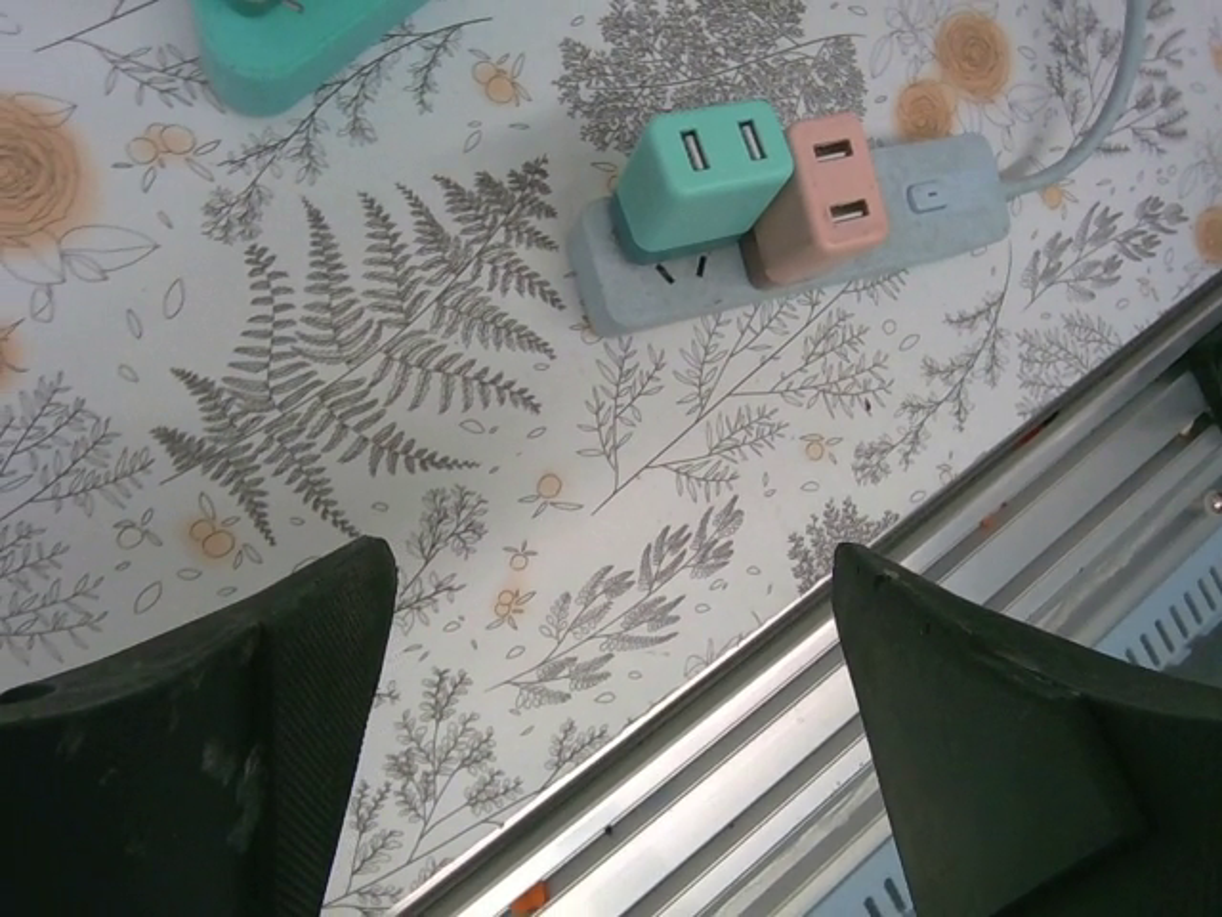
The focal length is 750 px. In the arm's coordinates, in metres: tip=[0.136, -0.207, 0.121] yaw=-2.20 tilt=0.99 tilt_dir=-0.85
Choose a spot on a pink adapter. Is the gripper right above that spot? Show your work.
Pink adapter: pixel (841, 193)
Where the gripper would land: (510, 543)
Error right in the picture ≈ 0.082 m
Error up in the picture ≈ 0.100 m
Picture right, in the arm's axes = (cos(yaw), sin(yaw)) = (cos(-2.20), sin(-2.20)) = (-0.589, -0.808)
Picture up, in the arm's axes = (-sin(yaw), cos(yaw)) = (0.808, -0.589)
Move = error right * picture right + error up * picture up = 0.082 * (-0.589, -0.808) + 0.100 * (0.808, -0.589) = (0.033, -0.125) m
New position = tip + move = (0.136, -0.207) + (0.033, -0.125) = (0.169, -0.332) m
Length of the move = sqrt(0.033^2 + (-0.125)^2) = 0.129 m
Lined up (within 0.02 m)? 0.129 >= 0.02, so no
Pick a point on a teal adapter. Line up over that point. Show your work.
Teal adapter: pixel (701, 178)
Where the gripper would land: (510, 543)
Error right in the picture ≈ 0.038 m
Error up in the picture ≈ 0.099 m
Picture right, in the arm's axes = (cos(yaw), sin(yaw)) = (cos(-2.20), sin(-2.20)) = (-0.589, -0.808)
Picture up, in the arm's axes = (-sin(yaw), cos(yaw)) = (0.808, -0.589)
Move = error right * picture right + error up * picture up = 0.038 * (-0.589, -0.808) + 0.099 * (0.808, -0.589) = (0.058, -0.089) m
New position = tip + move = (0.136, -0.207) + (0.058, -0.089) = (0.194, -0.296) m
Length of the move = sqrt(0.058^2 + (-0.089)^2) = 0.106 m
Already lined up (within 0.02 m)? 0.106 >= 0.02, so no
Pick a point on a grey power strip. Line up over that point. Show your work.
Grey power strip: pixel (953, 193)
Where the gripper would land: (510, 543)
Error right in the picture ≈ 0.164 m
Error up in the picture ≈ 0.132 m
Picture right, in the arm's axes = (cos(yaw), sin(yaw)) = (cos(-2.20), sin(-2.20)) = (-0.589, -0.808)
Picture up, in the arm's axes = (-sin(yaw), cos(yaw)) = (0.808, -0.589)
Move = error right * picture right + error up * picture up = 0.164 * (-0.589, -0.808) + 0.132 * (0.808, -0.589) = (0.010, -0.210) m
New position = tip + move = (0.136, -0.207) + (0.010, -0.210) = (0.146, -0.417) m
Length of the move = sqrt(0.010^2 + (-0.210)^2) = 0.210 m
Already lined up (within 0.02 m)? 0.210 >= 0.02, so no
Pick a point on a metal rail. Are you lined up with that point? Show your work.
Metal rail: pixel (802, 746)
Where the gripper would land: (510, 543)
Error right in the picture ≈ 0.116 m
Error up in the picture ≈ -0.079 m
Picture right, in the arm's axes = (cos(yaw), sin(yaw)) = (cos(-2.20), sin(-2.20)) = (-0.589, -0.808)
Picture up, in the arm's axes = (-sin(yaw), cos(yaw)) = (0.808, -0.589)
Move = error right * picture right + error up * picture up = 0.116 * (-0.589, -0.808) + (-0.079) * (0.808, -0.589) = (-0.132, -0.047) m
New position = tip + move = (0.136, -0.207) + (-0.132, -0.047) = (0.004, -0.254) m
Length of the move = sqrt((-0.132)^2 + (-0.047)^2) = 0.140 m
Lined up (within 0.02 m)? 0.140 >= 0.02, so no
